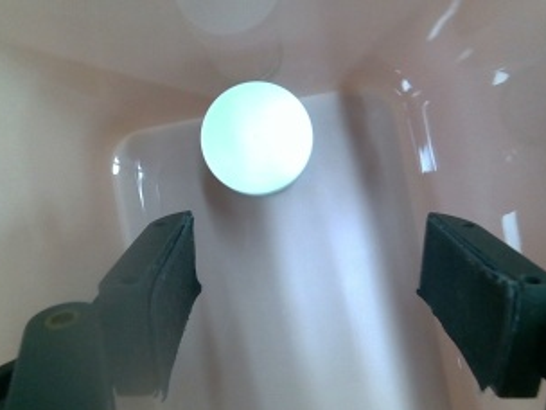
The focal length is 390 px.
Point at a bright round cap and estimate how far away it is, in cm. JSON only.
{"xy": [255, 137], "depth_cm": 13.5}
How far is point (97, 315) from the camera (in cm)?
6.5
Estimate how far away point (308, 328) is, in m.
0.20
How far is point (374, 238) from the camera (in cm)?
19.5
